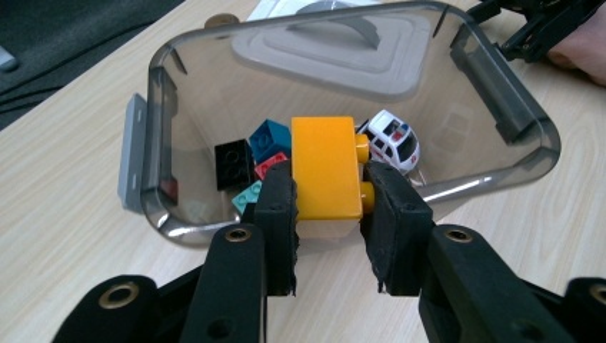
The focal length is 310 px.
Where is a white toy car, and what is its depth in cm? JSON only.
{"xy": [395, 142], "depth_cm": 28.4}
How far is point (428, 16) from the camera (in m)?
0.24
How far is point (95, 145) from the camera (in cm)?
33.6
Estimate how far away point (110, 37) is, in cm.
139.6
